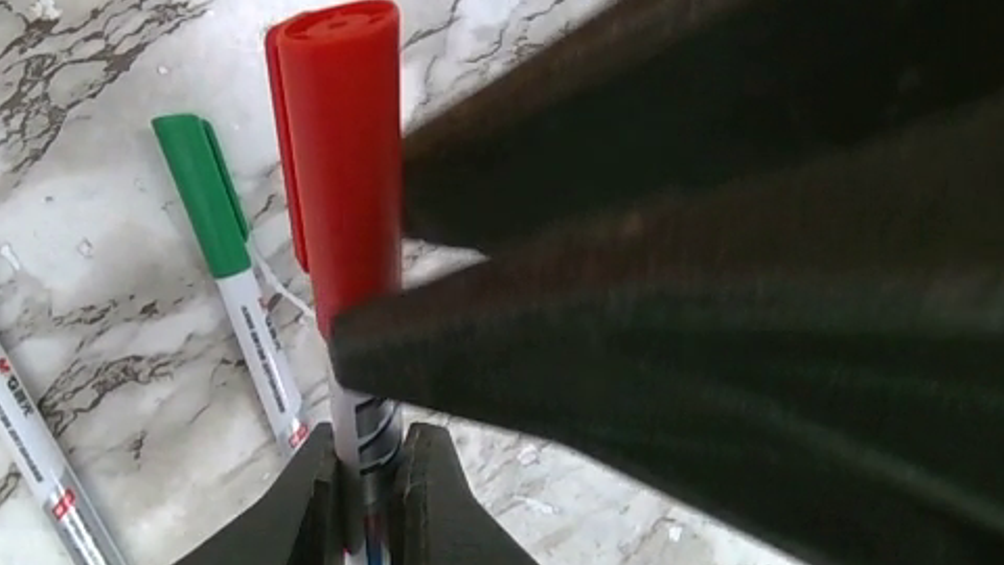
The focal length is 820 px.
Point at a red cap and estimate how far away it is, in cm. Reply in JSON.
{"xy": [337, 143], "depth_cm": 7.8}
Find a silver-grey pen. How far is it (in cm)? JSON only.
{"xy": [362, 425], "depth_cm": 11.3}
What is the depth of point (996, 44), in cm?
7.1
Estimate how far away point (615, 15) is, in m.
0.08
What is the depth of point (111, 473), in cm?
21.4
